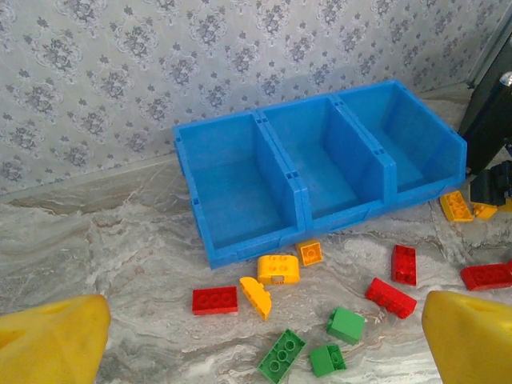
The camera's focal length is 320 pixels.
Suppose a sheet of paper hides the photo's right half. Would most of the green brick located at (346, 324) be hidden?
yes
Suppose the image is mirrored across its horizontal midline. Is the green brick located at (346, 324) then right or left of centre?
right
